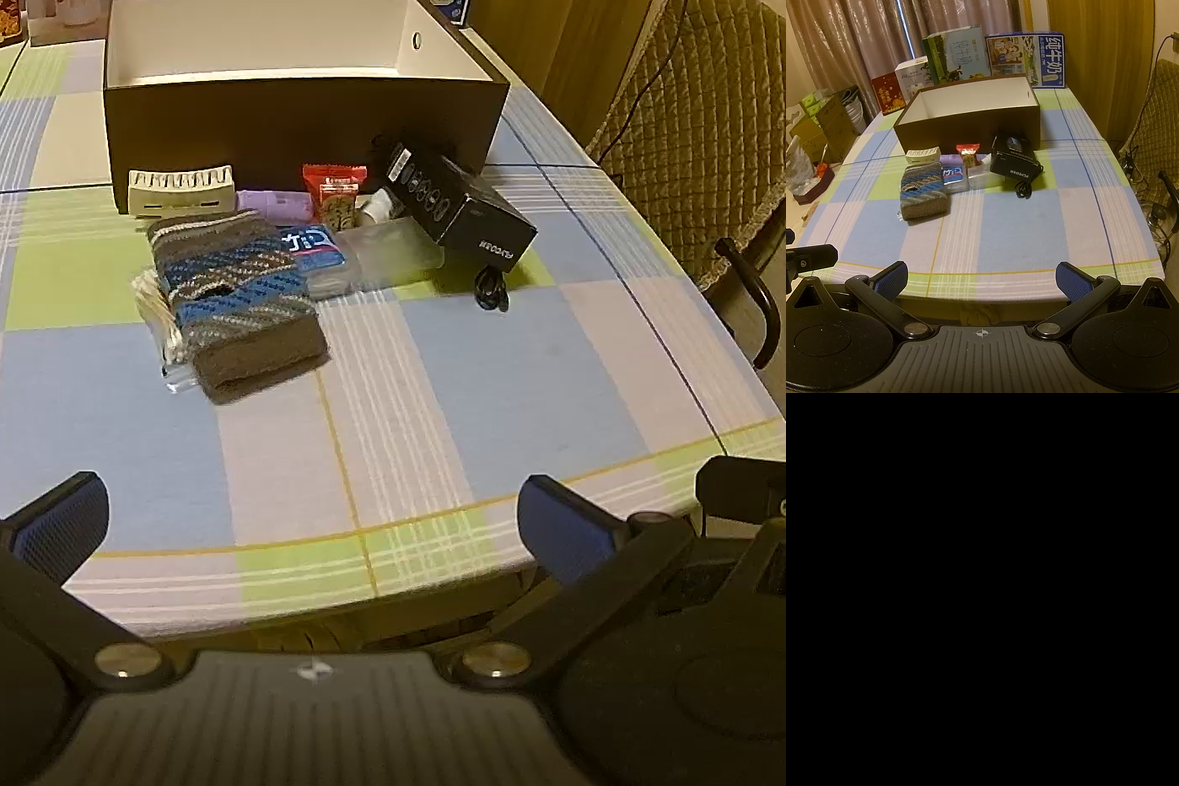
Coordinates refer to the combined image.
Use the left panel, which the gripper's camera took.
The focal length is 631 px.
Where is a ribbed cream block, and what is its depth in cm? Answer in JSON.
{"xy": [183, 193], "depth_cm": 47.5}
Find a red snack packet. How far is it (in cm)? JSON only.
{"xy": [333, 190], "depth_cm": 47.8}
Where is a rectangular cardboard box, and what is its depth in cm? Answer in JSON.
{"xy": [301, 117], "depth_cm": 48.3}
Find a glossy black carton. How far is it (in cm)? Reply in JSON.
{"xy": [461, 202], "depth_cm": 42.4}
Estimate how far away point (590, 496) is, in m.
0.371
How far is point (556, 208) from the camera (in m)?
0.583
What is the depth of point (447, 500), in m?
0.363
